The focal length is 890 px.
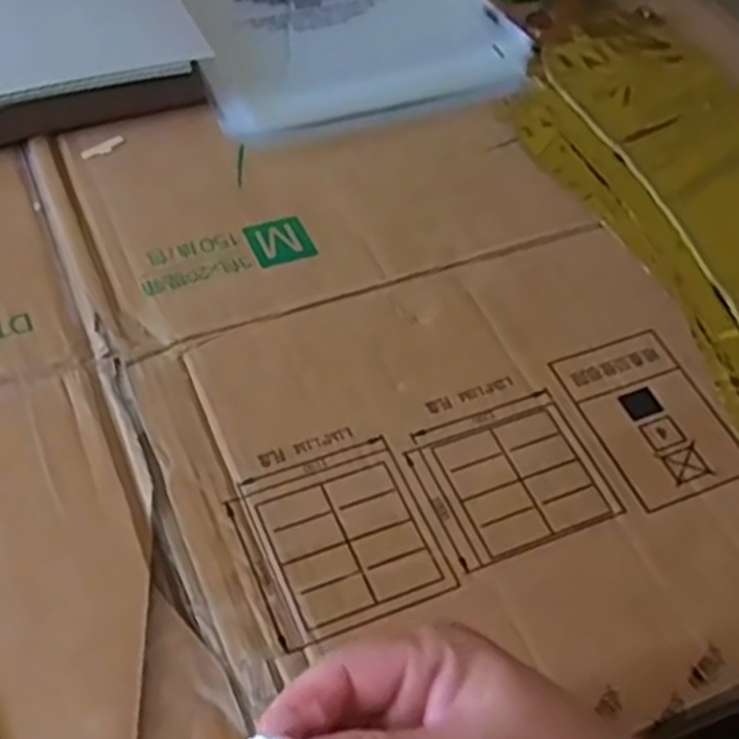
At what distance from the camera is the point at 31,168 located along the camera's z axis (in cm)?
51.5

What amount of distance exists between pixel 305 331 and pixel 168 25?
0.801ft

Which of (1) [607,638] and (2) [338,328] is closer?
(1) [607,638]

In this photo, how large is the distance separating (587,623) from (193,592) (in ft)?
0.55

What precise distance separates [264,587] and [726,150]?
0.52 m

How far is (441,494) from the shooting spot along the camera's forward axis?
413mm

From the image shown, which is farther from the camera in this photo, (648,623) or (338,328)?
(338,328)

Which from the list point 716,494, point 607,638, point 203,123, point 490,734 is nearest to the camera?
point 490,734

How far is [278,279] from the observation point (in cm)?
47.5

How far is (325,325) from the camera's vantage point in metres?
0.46

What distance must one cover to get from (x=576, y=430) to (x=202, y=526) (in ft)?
0.62

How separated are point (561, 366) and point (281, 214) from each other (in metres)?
0.18

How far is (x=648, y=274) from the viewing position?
0.51m

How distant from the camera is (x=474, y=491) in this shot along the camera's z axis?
415 mm

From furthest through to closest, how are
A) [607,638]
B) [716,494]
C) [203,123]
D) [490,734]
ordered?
[203,123] → [716,494] → [607,638] → [490,734]

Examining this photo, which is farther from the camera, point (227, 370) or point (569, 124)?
point (569, 124)

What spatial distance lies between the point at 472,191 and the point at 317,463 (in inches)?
8.45

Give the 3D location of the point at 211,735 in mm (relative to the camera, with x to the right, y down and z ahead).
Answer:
(-61, 142, 338)

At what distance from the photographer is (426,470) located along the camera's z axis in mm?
419

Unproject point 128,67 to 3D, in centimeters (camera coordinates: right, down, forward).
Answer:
(-14.6, -18.4, 53.5)

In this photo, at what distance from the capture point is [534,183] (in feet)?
1.80

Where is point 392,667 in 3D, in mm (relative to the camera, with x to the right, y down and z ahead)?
(7, 91, 269)

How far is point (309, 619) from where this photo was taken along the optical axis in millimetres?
369
